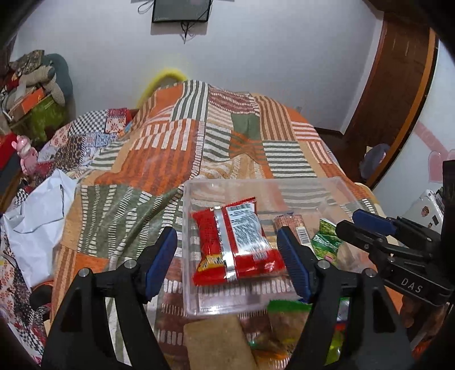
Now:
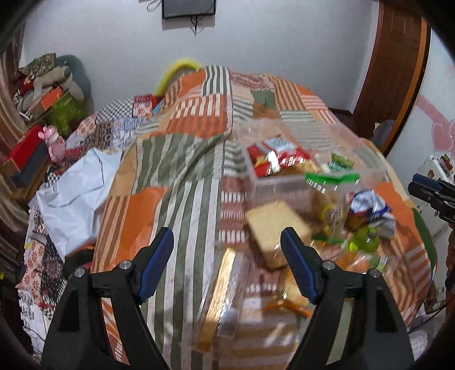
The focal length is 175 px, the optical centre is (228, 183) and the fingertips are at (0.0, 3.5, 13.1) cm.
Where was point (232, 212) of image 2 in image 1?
[175, 307]
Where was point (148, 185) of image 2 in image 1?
[88, 251]
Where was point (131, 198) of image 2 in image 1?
[77, 256]
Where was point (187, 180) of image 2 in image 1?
[127, 255]
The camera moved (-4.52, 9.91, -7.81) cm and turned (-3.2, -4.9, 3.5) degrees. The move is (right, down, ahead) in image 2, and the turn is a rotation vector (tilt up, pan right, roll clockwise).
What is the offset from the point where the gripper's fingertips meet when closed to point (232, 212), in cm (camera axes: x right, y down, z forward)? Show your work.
Match in image 1: (175, 307)
Lens distortion: too large to triangulate
Depth by eye ≈ 25.5 cm
Right of the camera = (x - centre x) · depth / focal length = (232 - 228) · 25.5 / 175 = 0.6 cm
Down from the camera = (y - centre y) · depth / focal length = (212 - 183) · 25.5 / 175 = 4.2 cm
From the fingertips = (right, down, depth) - fingertips = (0.6, 4.2, 25.5) - (0.0, 3.5, 13.1) = (0.6, 0.7, 12.4) cm
Between the fingers? no
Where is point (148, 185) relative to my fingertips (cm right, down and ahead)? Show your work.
Match in image 1: (88, 251)
Lens distortion: too large to triangulate
Depth by eye ≈ 28.1 cm
Right of the camera ≈ -13.7 cm
Down from the camera ≈ 0.3 cm
From the fingertips = (right, down, depth) - fingertips = (-13.7, 0.3, 28.1) - (0.0, 3.5, 13.1) = (-13.7, -3.2, 15.0) cm
Between the fingers? no
